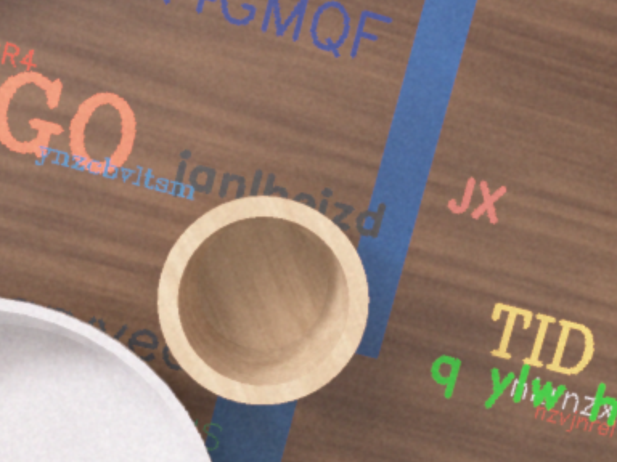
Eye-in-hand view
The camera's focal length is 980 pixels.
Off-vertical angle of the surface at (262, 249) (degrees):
90 deg
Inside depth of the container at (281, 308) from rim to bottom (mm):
33 mm
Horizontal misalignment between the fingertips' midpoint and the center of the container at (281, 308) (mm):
9 mm
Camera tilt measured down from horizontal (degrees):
85 deg
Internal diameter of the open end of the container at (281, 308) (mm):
39 mm
